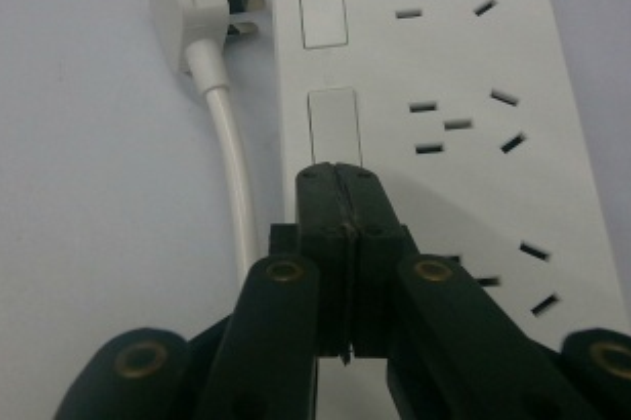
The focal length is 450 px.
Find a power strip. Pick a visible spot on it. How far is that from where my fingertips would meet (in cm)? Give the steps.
Where the fingertips would meet: at (329, 199), depth ≈ 11.2 cm
Power strip: at (427, 91), depth ≈ 13.0 cm
Ahead = object depth - fingertip depth = 13.0 - 11.2 = 1.8 cm
Right of the fingertips ≈ 3.0 cm
Down from the fingertips ≈ -3.1 cm
Distance = √(ahead² + right² + down²) = √(1.8² + 3.0² + (-3.1)²) = 4.7 cm
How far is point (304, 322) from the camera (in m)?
0.06
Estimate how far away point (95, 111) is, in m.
0.17
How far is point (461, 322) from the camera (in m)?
0.06
